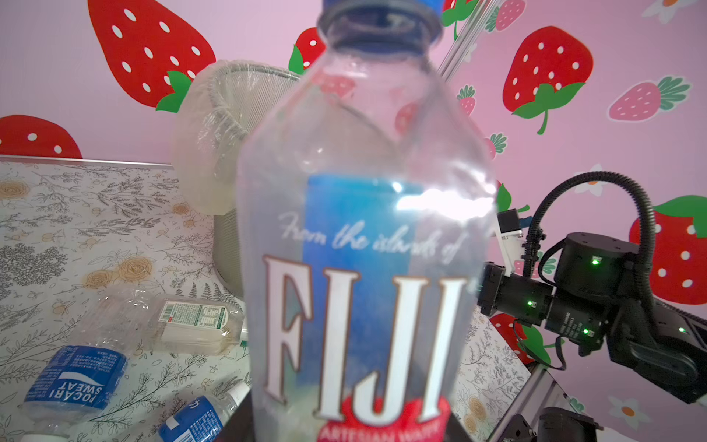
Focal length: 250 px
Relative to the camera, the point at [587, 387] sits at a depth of 59.4cm.
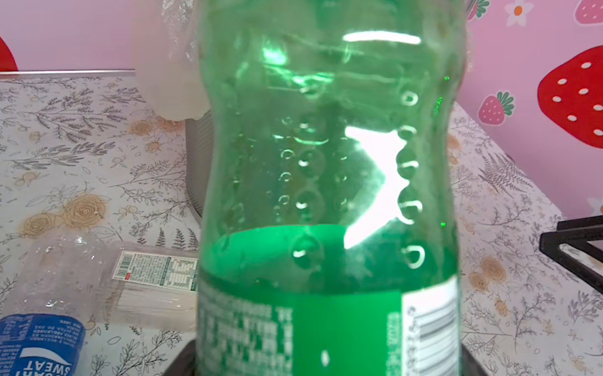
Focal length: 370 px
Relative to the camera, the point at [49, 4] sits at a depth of 52.0cm.
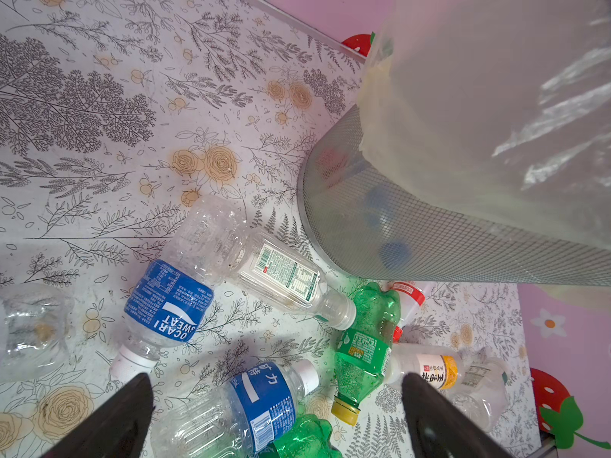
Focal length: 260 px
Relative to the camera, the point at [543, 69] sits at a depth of 12.0cm.
